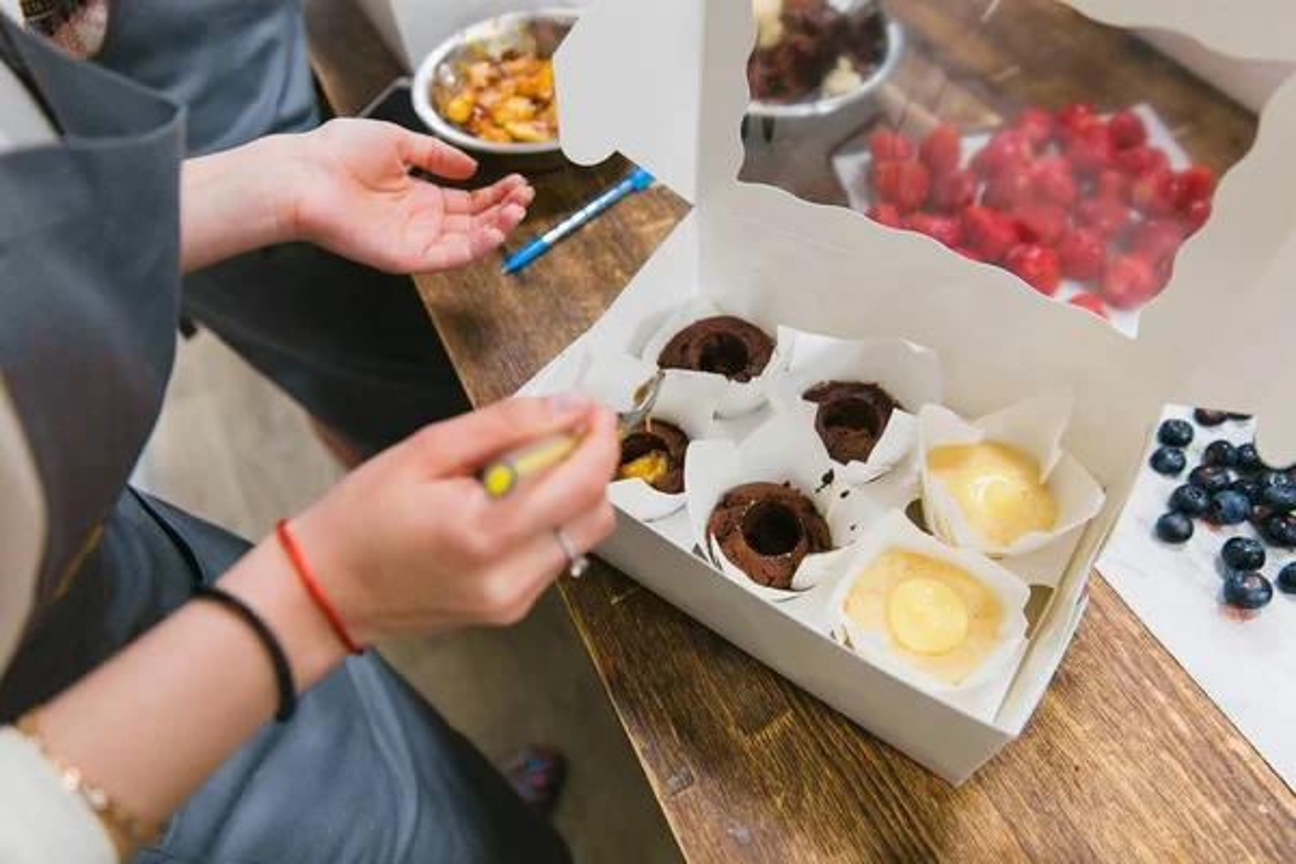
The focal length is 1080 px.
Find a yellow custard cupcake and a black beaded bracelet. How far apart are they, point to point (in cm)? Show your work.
Yellow custard cupcake: pixel (927, 612), depth ≈ 52.6 cm
Black beaded bracelet: pixel (264, 640), depth ≈ 39.6 cm
Difference in the image plane ≈ 27.8 cm
Depth difference = 52.6 - 39.6 = 13.0 cm
Straight-line distance = √(difference in the image plane² + depth difference²) = √(27.8² + 13.0²) = 30.7 cm
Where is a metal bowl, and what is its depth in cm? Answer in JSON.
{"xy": [476, 48], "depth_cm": 81.2}
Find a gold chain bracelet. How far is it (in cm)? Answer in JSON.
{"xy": [89, 789], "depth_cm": 37.8}
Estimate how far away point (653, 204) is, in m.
0.731
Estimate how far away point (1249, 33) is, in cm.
43.4
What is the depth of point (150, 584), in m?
0.510
